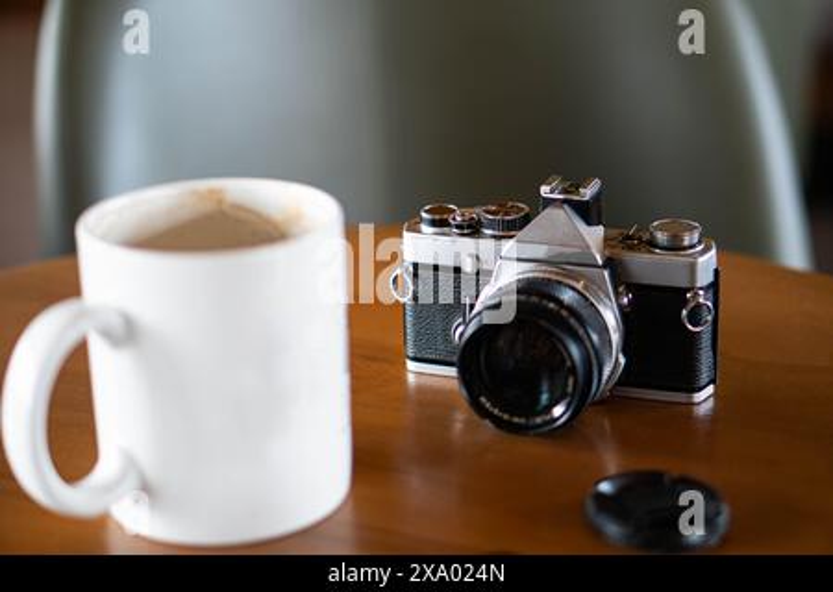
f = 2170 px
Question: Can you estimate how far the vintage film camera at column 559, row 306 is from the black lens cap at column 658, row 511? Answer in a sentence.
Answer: My estimate is 0.096 m.

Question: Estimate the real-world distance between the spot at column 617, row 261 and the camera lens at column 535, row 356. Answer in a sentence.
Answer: It comes to 0.062 m.

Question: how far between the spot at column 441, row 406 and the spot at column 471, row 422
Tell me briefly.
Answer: Looks like 0.021 m.

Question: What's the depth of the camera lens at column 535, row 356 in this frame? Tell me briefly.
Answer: 0.845 m or so.

